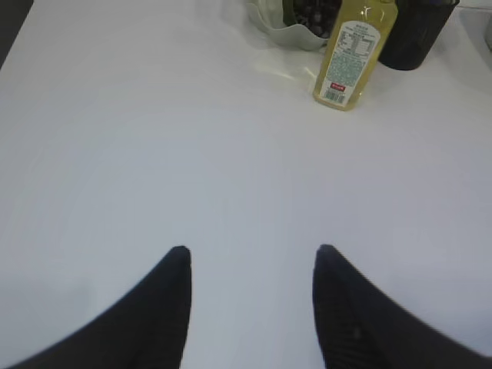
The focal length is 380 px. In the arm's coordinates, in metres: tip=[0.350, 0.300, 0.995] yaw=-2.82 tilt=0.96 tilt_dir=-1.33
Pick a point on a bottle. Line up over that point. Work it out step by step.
Bottle: pixel (352, 54)
Where the gripper would land: (215, 368)
Offset right in the picture ≈ 0.137 m
Offset up in the picture ≈ 0.312 m
Picture right, in the arm's axes = (cos(yaw), sin(yaw)) = (cos(-2.82), sin(-2.82)) = (-0.949, -0.316)
Picture up, in the arm's axes = (-sin(yaw), cos(yaw)) = (0.316, -0.949)
Move = offset right * picture right + offset up * picture up = 0.137 * (-0.949, -0.316) + 0.312 * (0.316, -0.949) = (-0.031, -0.339) m
Goal = tip + move = (0.350, 0.300) + (-0.031, -0.339) = (0.319, -0.039) m
Length of the move = sqrt((-0.031)^2 + (-0.339)^2) = 0.340 m
Lined up already (within 0.02 m)? 0.340 >= 0.02, so no
